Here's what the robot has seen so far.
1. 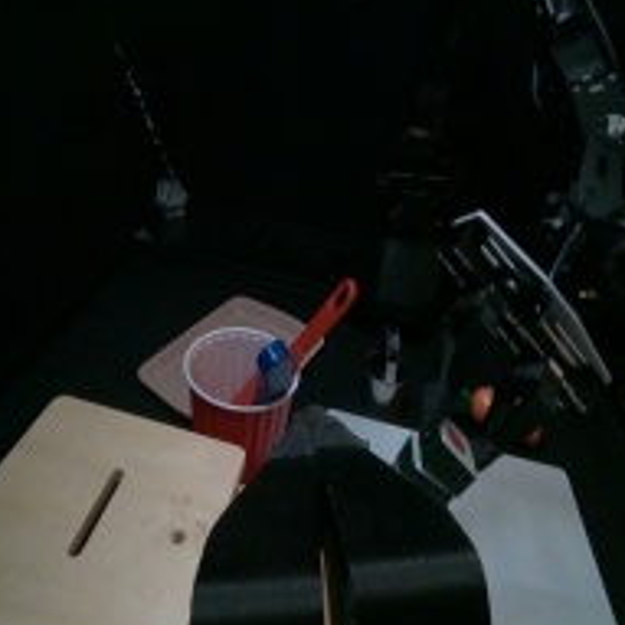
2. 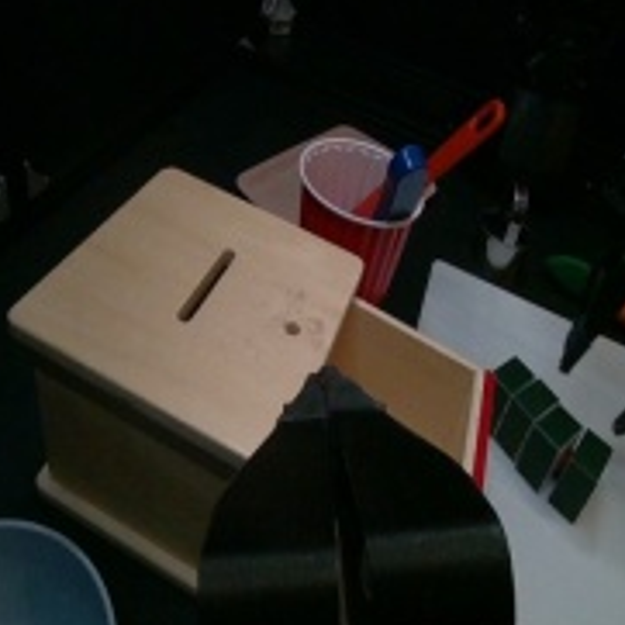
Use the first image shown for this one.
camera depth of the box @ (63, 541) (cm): 25.3
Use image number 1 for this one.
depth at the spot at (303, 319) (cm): 63.4
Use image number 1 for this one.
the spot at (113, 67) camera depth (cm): 63.8
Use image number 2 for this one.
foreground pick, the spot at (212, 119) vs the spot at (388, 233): spot at (388, 233)
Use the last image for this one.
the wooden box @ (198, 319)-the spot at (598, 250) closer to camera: wooden box @ (198, 319)
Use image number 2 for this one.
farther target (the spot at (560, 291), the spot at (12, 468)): spot at (560, 291)
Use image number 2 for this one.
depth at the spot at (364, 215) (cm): 37.0
